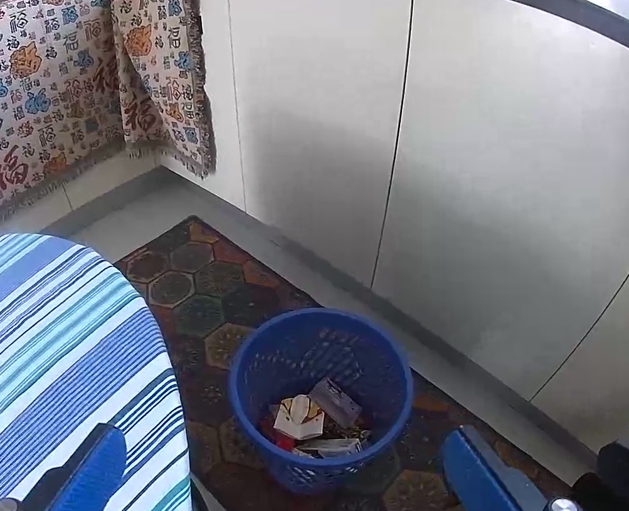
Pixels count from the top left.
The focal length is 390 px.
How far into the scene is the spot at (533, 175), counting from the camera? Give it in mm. 459 mm.
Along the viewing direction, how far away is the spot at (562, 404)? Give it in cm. 57 cm.
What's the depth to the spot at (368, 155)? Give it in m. 0.65 m.
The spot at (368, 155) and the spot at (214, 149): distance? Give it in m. 0.49 m.
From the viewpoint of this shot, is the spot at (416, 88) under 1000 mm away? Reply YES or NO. YES.
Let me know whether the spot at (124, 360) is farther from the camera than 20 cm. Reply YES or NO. YES.
